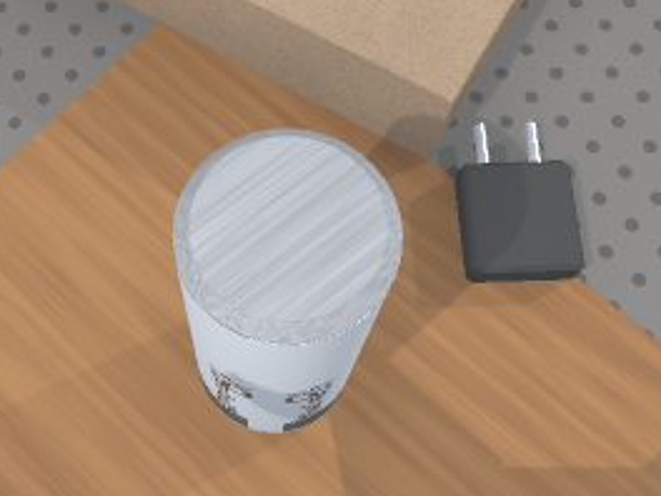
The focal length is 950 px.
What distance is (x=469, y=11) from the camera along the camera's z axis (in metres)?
0.34

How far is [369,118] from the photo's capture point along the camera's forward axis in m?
0.37

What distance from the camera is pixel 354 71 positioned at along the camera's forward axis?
0.34m

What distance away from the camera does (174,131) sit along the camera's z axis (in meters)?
0.37

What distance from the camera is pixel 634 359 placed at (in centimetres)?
35.4

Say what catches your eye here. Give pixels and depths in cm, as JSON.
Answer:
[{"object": "can", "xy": [284, 271], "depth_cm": 21.3}, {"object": "charger", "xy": [517, 216], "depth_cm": 35.3}]

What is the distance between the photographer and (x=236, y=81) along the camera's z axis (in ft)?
1.25

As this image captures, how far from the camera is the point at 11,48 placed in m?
0.38
